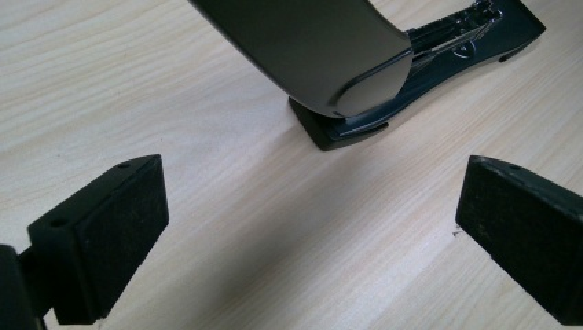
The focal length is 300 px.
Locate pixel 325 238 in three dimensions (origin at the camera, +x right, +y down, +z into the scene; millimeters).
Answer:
(19, 41, 167)

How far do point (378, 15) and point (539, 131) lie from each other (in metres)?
0.221

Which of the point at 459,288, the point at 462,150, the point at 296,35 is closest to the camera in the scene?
the point at 296,35

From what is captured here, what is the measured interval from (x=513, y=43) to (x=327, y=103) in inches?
8.36

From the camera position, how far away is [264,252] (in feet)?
0.521

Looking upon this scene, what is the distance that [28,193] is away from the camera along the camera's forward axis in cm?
14.9

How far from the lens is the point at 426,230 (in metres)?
0.180

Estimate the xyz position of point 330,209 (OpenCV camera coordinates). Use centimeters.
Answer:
(2.3, 2.6, 17.3)

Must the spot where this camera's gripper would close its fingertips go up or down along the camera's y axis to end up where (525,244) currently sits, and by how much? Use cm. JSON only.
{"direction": "down", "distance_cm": 1.7}

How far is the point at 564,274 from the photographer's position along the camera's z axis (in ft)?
0.208

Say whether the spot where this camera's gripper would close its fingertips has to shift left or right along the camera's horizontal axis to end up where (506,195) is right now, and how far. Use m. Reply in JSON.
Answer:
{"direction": "right", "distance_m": 0.045}

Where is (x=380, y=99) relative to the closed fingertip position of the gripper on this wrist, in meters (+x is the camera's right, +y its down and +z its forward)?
(0.033, -0.034, 0.032)

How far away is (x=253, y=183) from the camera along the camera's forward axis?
0.560 ft

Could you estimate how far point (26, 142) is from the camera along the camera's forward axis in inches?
6.18

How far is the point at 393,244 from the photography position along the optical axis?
0.568 feet

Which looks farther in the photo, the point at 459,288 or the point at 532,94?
the point at 532,94

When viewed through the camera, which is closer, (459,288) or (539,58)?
(459,288)

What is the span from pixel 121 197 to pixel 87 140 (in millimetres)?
120

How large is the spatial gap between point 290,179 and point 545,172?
18.5 centimetres

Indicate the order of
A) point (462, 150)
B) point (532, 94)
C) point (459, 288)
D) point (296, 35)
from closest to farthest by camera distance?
point (296, 35)
point (459, 288)
point (462, 150)
point (532, 94)

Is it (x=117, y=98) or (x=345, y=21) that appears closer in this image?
(x=345, y=21)

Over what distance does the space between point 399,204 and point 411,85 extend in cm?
8.0

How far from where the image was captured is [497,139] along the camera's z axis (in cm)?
21.4

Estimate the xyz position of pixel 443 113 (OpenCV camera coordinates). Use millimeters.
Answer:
(109, -37, 214)

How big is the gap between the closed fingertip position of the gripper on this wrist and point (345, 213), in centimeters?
7.1

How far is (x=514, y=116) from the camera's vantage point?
22.6 centimetres
